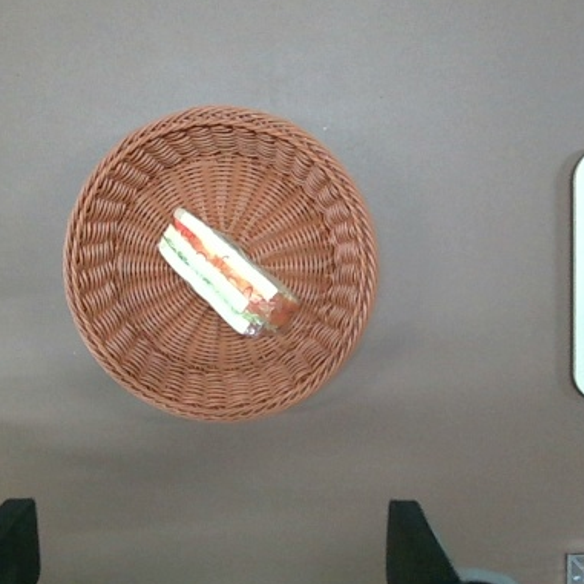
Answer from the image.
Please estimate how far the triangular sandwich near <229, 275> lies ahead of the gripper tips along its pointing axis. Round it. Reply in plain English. Projected onto the approach axis, the distance from the fingertips to the triangular sandwich near <229, 275> comes to 36 centimetres.
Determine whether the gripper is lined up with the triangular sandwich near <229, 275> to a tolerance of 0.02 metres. no
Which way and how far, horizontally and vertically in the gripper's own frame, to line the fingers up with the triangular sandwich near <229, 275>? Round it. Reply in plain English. To center the triangular sandwich near <229, 275> on the tool axis, the gripper moves 1 centimetre left and 3 centimetres up.
